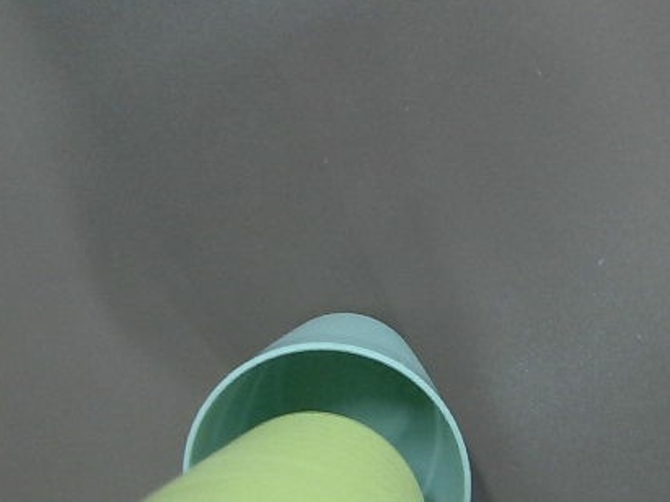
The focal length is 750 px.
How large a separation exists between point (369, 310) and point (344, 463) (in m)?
0.128

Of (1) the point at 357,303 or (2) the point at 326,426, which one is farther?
(1) the point at 357,303

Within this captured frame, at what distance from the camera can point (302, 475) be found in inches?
5.79

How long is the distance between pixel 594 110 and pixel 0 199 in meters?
0.222

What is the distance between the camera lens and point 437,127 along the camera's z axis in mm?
272

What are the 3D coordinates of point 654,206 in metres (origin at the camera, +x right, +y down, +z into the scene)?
(0.117, -0.016, 0.270)

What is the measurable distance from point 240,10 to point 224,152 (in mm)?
52

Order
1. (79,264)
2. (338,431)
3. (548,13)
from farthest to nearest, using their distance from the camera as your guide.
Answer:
(79,264)
(548,13)
(338,431)

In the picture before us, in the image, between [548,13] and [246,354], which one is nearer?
[548,13]

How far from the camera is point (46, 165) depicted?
0.932 feet

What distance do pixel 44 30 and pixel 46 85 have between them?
0.066ft

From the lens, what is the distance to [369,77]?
271 mm

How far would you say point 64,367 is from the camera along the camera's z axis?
294 millimetres

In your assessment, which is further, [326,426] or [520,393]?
[520,393]

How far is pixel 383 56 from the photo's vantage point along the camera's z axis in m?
0.270

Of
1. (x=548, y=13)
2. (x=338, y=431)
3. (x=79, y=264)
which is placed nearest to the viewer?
(x=338, y=431)

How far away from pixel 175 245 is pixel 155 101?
0.176 feet

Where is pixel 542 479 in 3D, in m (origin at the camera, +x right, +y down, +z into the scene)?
(0.079, 0.087, 0.287)

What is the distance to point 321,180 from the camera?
0.278 metres

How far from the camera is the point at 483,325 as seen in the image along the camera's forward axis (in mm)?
280

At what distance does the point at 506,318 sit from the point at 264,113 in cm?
11.7

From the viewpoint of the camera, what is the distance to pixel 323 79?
27.2 centimetres

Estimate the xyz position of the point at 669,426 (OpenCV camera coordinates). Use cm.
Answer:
(12.6, 6.6, 28.1)
